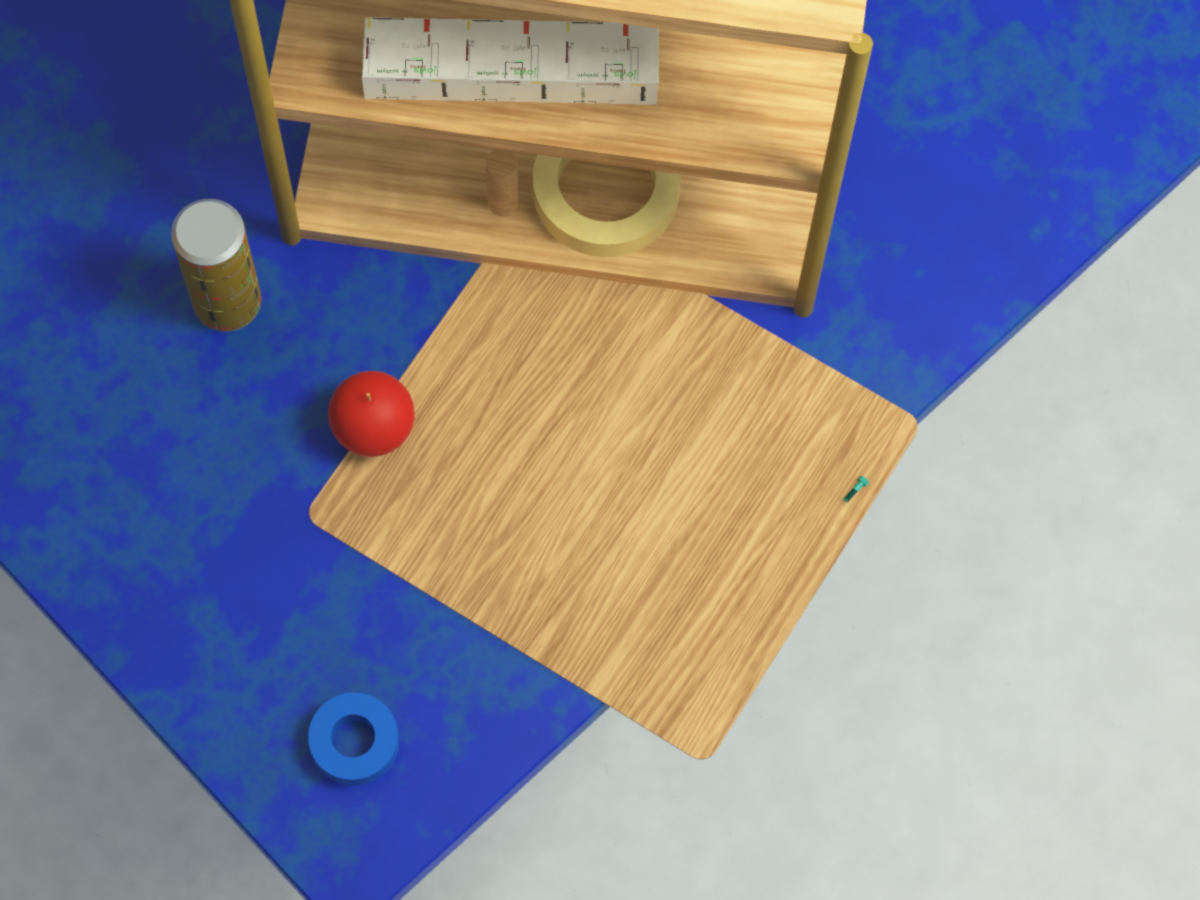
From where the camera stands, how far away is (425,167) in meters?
2.163

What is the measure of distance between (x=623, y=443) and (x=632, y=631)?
14.8 centimetres

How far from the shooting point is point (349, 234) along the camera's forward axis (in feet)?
7.029

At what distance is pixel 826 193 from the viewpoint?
1934 mm

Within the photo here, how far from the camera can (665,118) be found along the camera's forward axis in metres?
1.952

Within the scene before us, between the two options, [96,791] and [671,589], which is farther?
[96,791]

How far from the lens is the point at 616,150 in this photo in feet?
6.375

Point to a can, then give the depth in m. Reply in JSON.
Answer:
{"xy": [216, 264], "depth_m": 2.010}

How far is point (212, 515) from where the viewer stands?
2.080m

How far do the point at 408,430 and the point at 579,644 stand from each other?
0.670 feet

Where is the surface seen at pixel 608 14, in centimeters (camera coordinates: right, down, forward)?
(0.5, -27.6, 175.6)

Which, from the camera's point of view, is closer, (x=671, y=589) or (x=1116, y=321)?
(x=671, y=589)

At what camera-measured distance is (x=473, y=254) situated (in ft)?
7.022

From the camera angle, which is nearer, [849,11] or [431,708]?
[849,11]

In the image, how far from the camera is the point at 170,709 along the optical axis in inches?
79.87

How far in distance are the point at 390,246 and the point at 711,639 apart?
1.305 ft

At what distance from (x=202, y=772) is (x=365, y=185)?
0.475 m

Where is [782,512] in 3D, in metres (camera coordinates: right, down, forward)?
(0.137, 0.047, 2.086)
